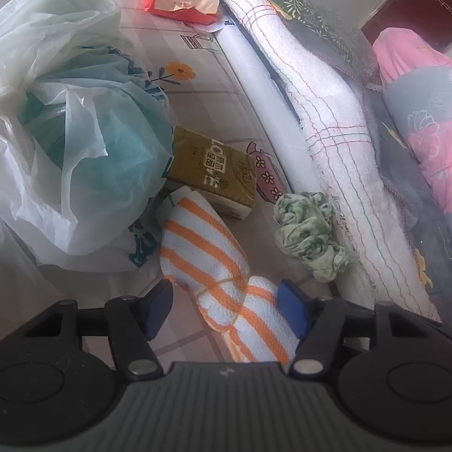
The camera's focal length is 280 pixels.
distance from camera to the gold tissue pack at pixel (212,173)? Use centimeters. 20.4cm or so.
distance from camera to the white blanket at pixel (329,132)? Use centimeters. 28.8cm or so.
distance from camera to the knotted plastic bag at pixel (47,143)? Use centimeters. 10.4cm or so.
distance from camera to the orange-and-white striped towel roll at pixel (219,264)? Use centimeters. 16.6cm or so.
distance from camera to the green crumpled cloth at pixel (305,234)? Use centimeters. 21.5cm or so.
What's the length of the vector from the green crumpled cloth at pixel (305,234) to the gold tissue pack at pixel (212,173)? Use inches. It comes to 3.4in.
